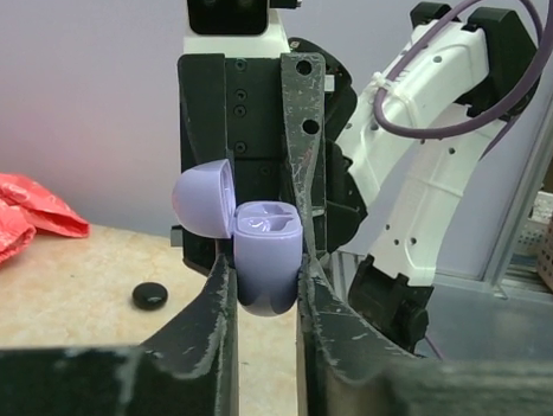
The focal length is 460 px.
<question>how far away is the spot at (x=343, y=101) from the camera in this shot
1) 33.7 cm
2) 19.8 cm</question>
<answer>1) 33.7 cm</answer>
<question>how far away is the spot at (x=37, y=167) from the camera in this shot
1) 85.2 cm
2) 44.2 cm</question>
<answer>1) 85.2 cm</answer>
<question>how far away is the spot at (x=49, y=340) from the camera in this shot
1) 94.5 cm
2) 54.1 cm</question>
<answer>2) 54.1 cm</answer>
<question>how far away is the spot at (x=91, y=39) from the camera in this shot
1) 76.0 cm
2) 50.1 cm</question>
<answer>1) 76.0 cm</answer>
